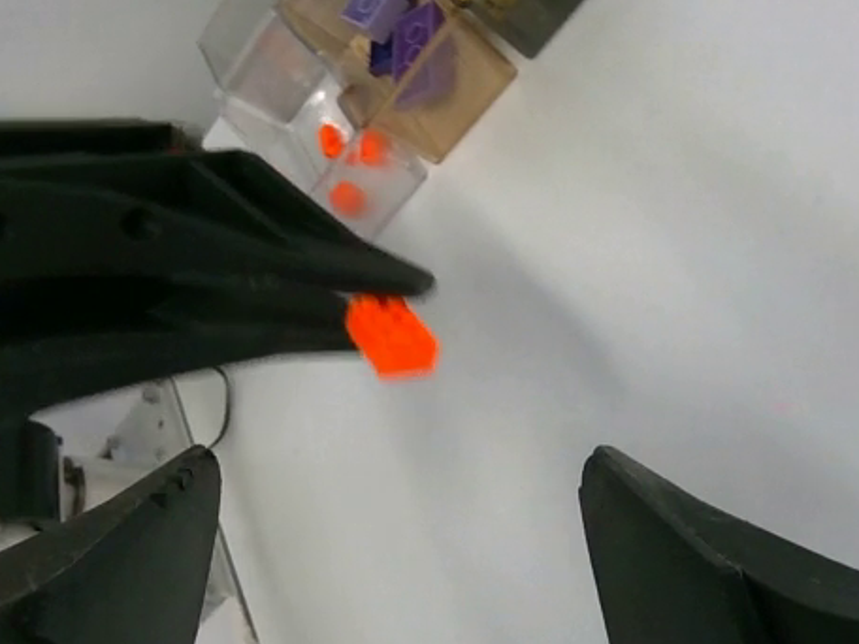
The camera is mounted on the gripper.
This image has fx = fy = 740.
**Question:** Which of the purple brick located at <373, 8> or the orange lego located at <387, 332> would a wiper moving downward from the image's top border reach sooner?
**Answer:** the purple brick

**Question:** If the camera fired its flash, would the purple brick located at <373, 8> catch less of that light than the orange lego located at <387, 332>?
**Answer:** yes

